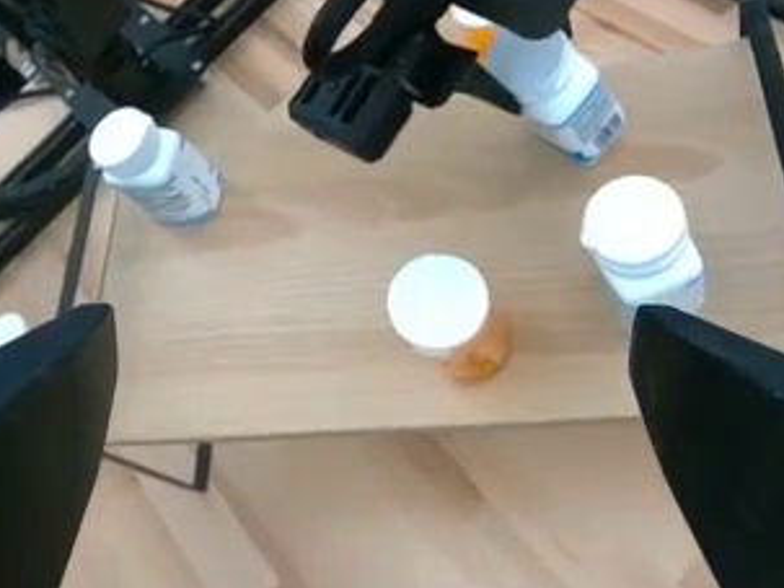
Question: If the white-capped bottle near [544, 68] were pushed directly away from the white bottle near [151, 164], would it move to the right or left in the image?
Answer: right

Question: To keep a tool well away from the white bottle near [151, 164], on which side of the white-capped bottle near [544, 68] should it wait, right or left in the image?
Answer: right

